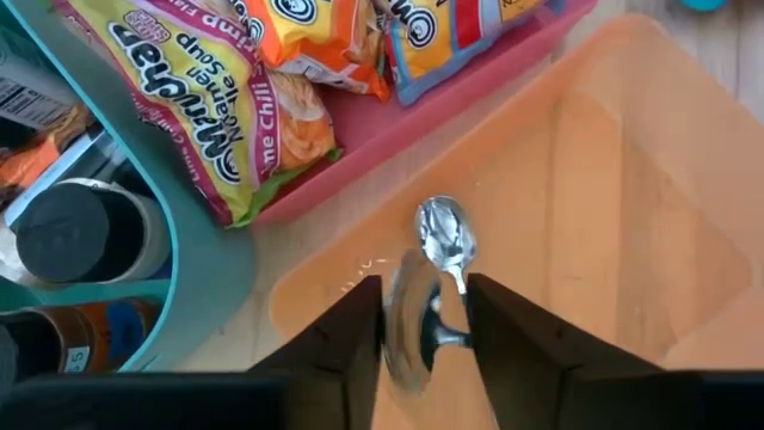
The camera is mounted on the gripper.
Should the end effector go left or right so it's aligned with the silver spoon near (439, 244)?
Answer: Compared with the jaws, the silver spoon near (439, 244) is off to the right.
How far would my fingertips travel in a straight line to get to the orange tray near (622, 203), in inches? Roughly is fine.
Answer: From the end effector fingertips to the orange tray near (622, 203) it is 8 inches.
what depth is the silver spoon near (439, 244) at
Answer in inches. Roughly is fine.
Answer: The silver spoon near (439, 244) appears at a camera distance of 9 inches.
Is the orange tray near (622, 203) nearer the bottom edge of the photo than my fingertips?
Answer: No.
